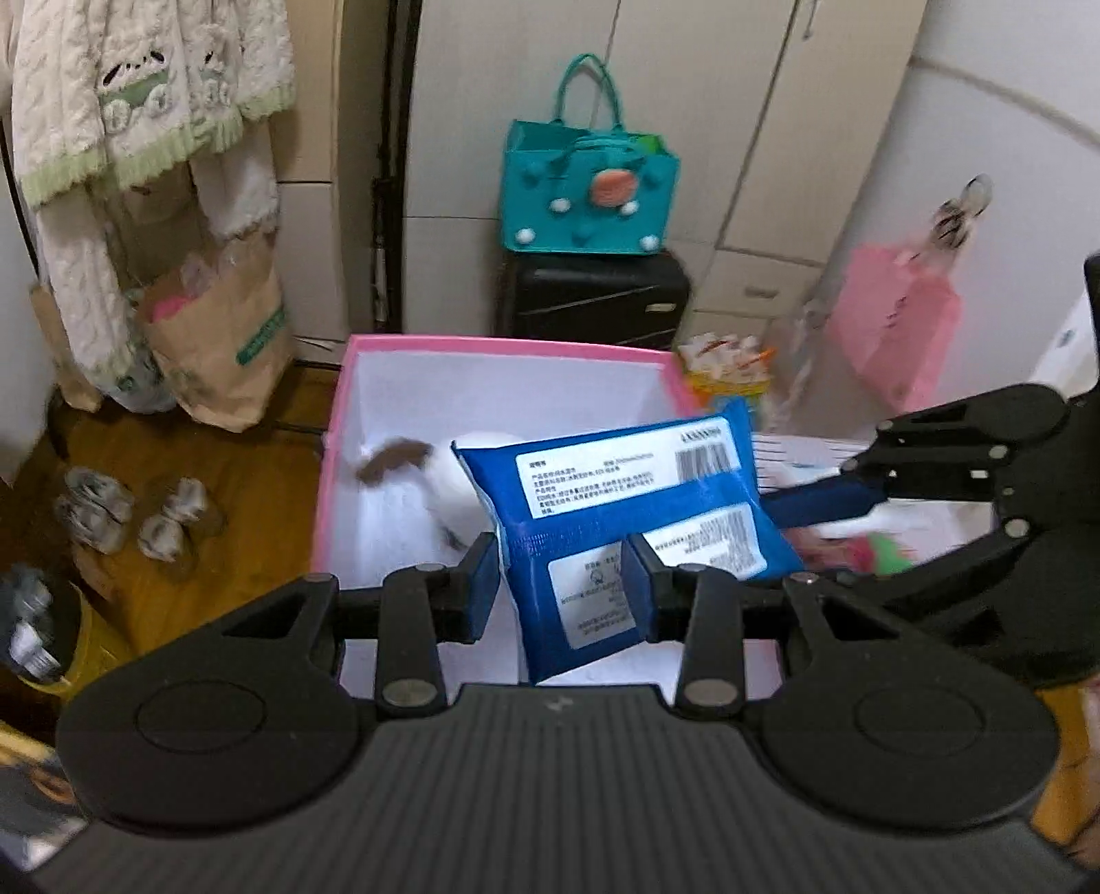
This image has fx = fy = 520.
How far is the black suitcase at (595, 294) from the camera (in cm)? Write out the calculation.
Physical span ≈ 35.8 cm
Endpoints: (500, 287), (687, 301)
Apparent span = √((687 − 500)² + (301 − 287)²) = 188 px
Depth = focal length × physical span ÷ apparent span = 520 × 35.8 ÷ 188 = 99.0 cm
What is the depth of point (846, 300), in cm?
100.8
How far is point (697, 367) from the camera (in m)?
1.295
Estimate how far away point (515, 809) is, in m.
0.039
